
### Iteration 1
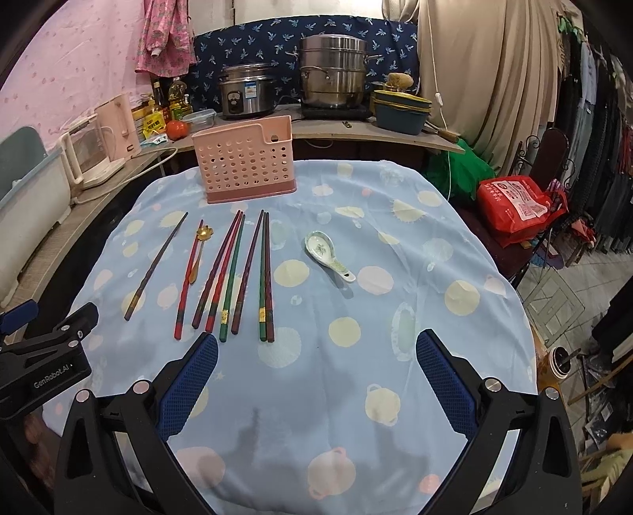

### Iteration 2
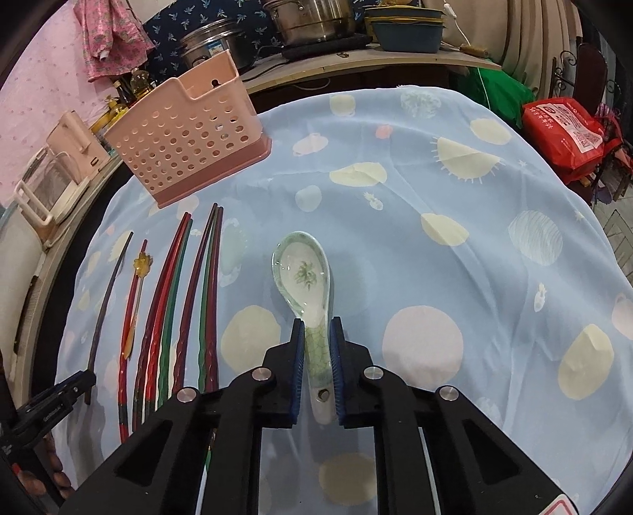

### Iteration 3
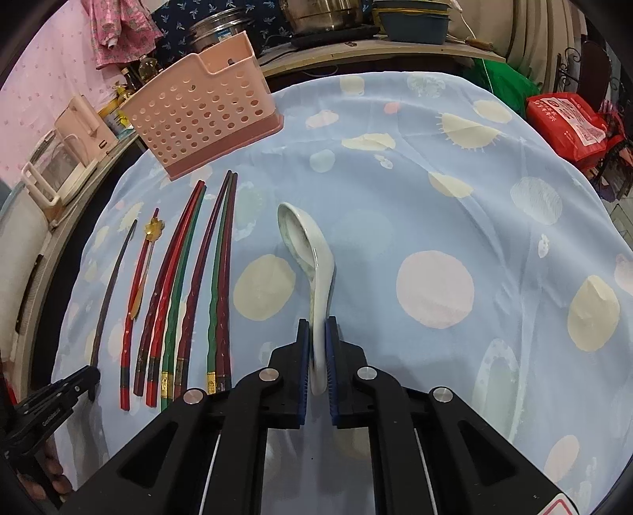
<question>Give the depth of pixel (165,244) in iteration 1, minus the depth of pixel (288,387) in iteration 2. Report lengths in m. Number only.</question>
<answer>0.282</answer>

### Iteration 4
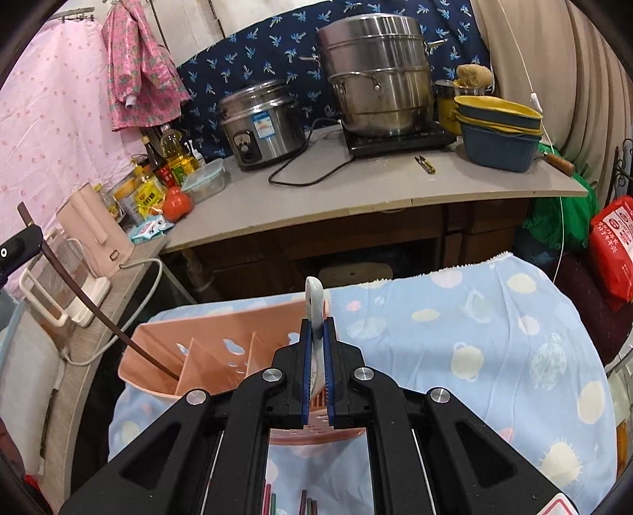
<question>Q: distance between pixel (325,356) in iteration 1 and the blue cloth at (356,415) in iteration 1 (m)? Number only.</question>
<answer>0.069</answer>
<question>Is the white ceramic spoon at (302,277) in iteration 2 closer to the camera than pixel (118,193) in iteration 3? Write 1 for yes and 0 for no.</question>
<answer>1</answer>

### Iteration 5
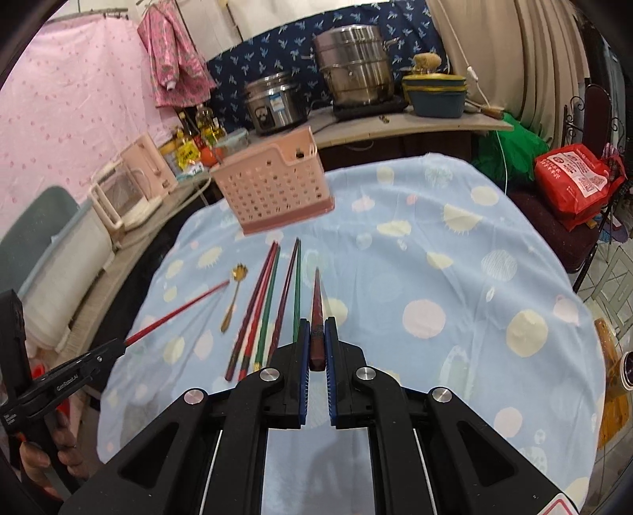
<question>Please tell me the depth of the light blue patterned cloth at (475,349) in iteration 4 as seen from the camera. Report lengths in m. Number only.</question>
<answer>0.192</answer>
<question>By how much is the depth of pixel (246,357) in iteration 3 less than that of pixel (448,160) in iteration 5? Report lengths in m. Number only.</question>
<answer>0.271</answer>
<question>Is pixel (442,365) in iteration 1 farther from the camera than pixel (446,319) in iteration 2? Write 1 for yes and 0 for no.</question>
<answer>0</answer>
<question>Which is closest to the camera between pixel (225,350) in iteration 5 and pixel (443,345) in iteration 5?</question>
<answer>pixel (443,345) in iteration 5</answer>
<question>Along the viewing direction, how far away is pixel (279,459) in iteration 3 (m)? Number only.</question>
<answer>0.101</answer>
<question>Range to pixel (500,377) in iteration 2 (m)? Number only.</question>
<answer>0.095</answer>
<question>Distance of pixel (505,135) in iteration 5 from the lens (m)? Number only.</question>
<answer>0.599</answer>
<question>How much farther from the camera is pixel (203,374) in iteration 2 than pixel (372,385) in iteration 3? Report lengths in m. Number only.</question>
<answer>0.076</answer>
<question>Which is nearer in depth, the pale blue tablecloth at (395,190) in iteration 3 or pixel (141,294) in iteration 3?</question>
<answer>pale blue tablecloth at (395,190) in iteration 3</answer>
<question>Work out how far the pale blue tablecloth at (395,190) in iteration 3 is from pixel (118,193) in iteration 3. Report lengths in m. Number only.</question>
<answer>0.479</answer>
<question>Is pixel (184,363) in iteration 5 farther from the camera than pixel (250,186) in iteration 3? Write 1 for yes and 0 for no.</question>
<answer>1</answer>
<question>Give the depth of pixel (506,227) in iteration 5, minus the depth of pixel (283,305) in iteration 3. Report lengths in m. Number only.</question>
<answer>0.103</answer>
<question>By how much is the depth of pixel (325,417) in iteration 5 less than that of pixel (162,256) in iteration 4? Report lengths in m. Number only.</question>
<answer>0.366</answer>
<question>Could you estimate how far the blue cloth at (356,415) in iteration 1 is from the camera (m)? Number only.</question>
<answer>0.193</answer>
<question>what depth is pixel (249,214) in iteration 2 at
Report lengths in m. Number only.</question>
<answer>0.217</answer>
